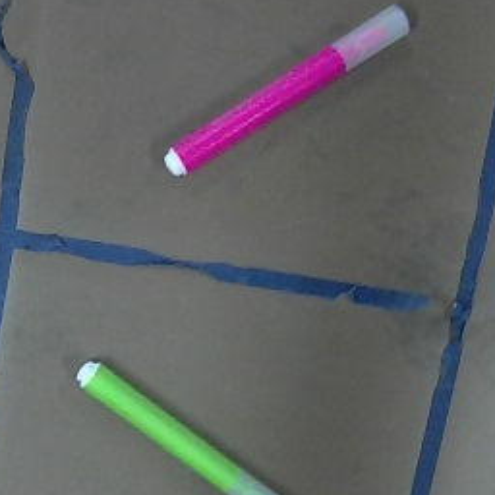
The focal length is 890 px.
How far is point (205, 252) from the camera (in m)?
0.456
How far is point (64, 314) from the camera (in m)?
0.460
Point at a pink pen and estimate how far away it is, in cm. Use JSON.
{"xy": [387, 28], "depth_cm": 43.2}
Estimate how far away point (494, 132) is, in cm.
44.8
